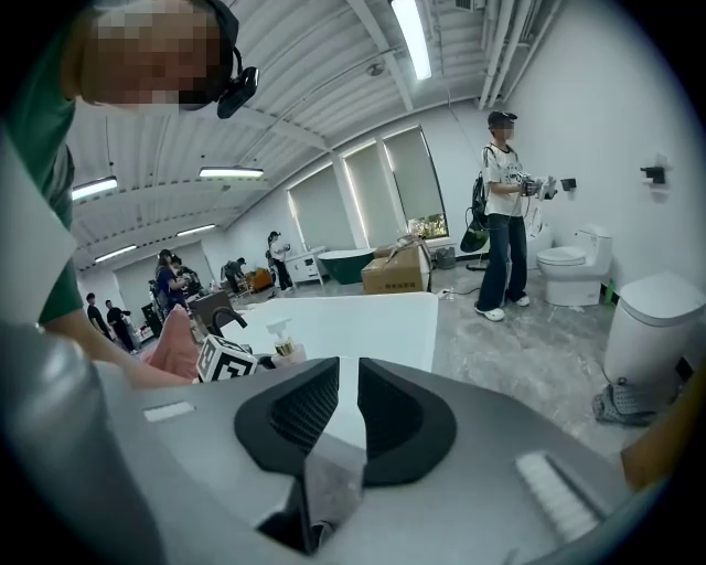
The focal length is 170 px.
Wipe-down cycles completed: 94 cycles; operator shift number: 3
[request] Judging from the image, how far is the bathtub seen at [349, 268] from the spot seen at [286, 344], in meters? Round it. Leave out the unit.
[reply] 2.8
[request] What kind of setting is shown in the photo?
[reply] It is a large indoor room with bathroom fixtures and several people at work.
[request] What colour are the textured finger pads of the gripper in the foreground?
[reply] Black
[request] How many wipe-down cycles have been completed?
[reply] A total of 94 cycles have been completed.
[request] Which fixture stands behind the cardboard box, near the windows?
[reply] A dark green bathtub
